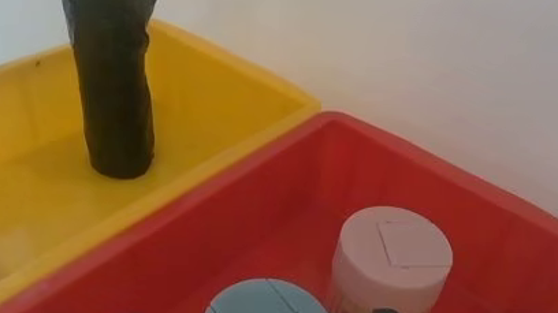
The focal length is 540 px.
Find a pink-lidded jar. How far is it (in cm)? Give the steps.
Position in the image: (391, 261)
Edges: (333, 279), (428, 310)
Size in the image = sqrt((428 - 333)^2 + (310 - 279)^2) = 100 px
Physical size ≈ 4.3 cm
Depth = focal length * physical size / size in the image = 540 * 4.3 / 100 = 23.2 cm
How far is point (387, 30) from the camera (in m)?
0.39
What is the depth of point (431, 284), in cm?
22.3
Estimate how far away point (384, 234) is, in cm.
24.4
